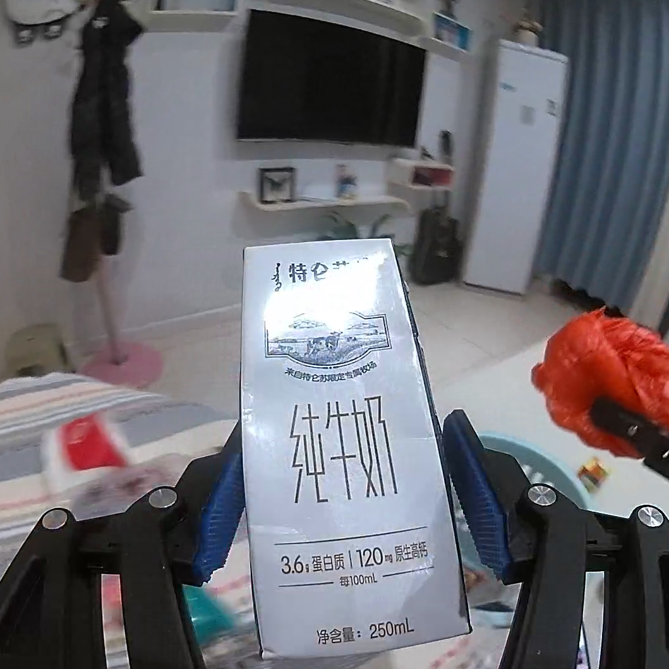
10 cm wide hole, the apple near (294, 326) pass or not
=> I can't answer that: there isn't an apple in the photo.
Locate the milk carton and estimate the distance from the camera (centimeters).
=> (349, 450), 10.1 cm
